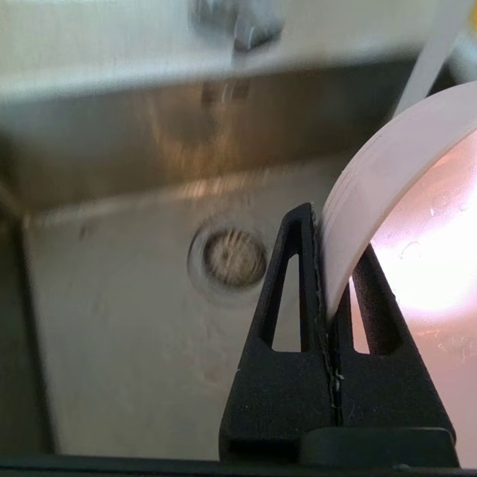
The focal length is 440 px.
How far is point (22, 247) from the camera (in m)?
0.530
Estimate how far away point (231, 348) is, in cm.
53.1
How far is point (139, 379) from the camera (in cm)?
49.9
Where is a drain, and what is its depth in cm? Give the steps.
Pixel: (233, 253)
Edges: (234, 229), (234, 289)
Apparent size = 289 - 229 = 60 px
Real size ≈ 8.2 cm
Distance = focal length * real size / apparent size = 440 * 8.2 / 60 = 60.1 cm
